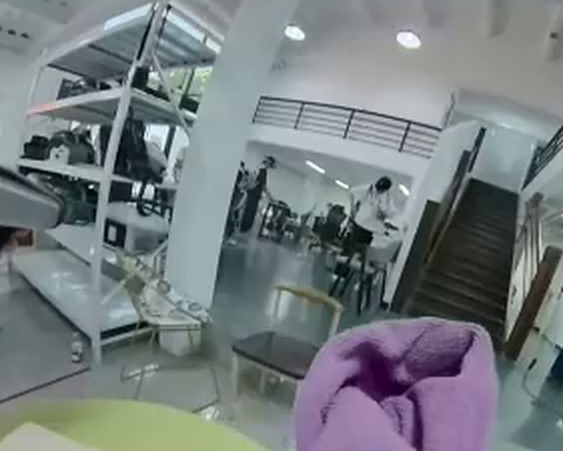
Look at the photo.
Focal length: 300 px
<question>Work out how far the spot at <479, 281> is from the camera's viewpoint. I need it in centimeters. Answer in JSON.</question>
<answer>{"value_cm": 338}</answer>
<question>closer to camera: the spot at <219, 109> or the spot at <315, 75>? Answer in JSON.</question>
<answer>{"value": "spot at <219, 109>"}</answer>
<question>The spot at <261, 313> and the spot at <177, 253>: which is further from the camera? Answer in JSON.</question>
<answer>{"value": "spot at <261, 313>"}</answer>
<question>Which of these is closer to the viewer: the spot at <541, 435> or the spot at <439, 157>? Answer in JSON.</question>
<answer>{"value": "spot at <541, 435>"}</answer>
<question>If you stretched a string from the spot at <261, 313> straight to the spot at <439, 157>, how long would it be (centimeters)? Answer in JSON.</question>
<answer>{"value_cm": 251}</answer>
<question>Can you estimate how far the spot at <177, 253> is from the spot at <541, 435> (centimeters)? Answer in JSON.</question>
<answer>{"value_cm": 253}</answer>
